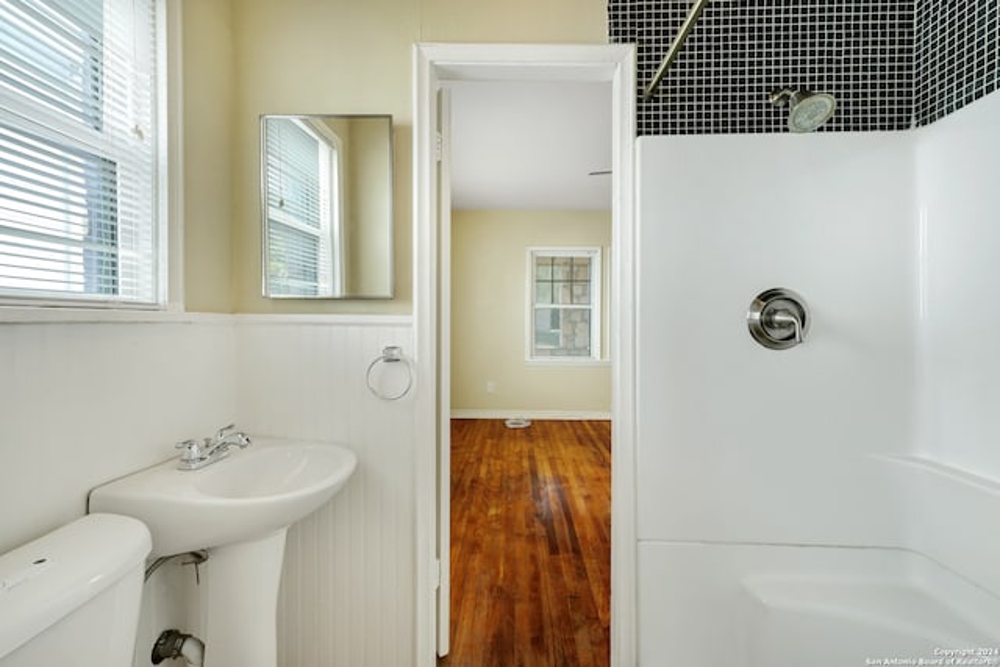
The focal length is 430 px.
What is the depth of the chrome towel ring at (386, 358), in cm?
142.5
